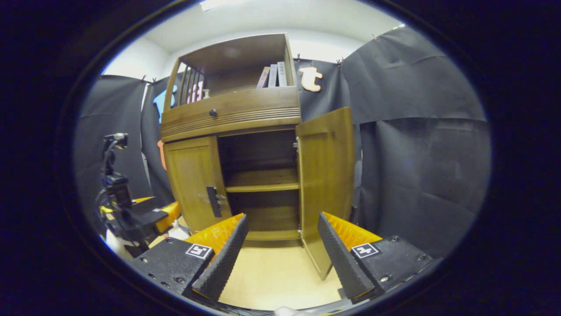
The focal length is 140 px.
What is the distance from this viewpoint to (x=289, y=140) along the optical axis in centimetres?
80.0

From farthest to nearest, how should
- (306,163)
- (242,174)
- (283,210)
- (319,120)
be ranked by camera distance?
(283,210) → (242,174) → (306,163) → (319,120)

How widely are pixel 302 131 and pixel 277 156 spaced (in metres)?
0.477

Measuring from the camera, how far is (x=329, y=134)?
0.634 feet

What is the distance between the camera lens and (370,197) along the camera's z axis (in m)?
0.920

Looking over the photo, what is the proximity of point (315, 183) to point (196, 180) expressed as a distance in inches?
17.20

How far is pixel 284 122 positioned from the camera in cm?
41.3

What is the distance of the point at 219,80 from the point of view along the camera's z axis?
739 millimetres

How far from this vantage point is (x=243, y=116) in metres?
0.414

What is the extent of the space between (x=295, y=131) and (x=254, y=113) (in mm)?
145

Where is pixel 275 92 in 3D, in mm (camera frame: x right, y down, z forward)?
(-21, -253, 402)

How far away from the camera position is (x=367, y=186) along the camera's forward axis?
0.964m

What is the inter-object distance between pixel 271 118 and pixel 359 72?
3.093 feet

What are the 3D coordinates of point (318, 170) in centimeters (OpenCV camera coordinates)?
(7.2, 2.1, 26.5)

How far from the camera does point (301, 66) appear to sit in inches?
36.54

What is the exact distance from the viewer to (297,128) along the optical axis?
1.275 feet

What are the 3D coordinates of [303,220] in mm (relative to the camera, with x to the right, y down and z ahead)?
(74, 229, 439)

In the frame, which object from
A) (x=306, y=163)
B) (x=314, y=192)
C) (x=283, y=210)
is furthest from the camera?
(x=283, y=210)

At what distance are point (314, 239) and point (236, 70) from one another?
1124mm

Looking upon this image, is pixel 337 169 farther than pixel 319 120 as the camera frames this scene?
No

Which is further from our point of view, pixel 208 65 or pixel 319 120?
pixel 208 65

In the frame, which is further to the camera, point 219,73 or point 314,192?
point 219,73

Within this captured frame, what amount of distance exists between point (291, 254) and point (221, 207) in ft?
1.279
